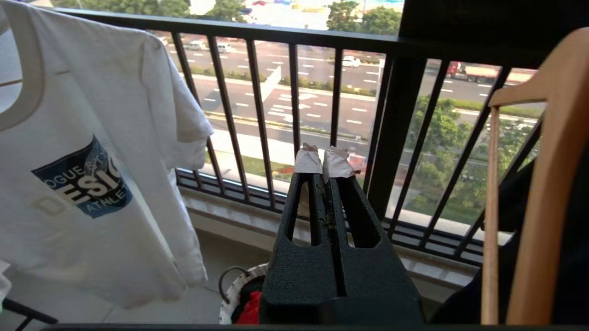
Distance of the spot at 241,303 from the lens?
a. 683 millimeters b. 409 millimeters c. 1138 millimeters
c.
